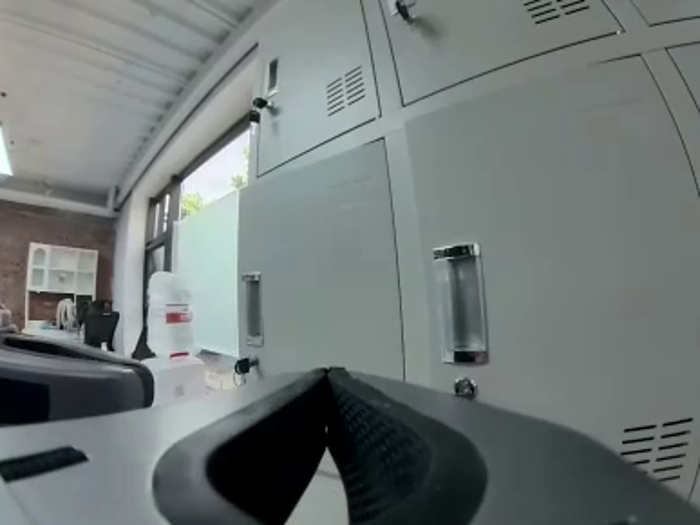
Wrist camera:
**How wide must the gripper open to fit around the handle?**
4.7 cm

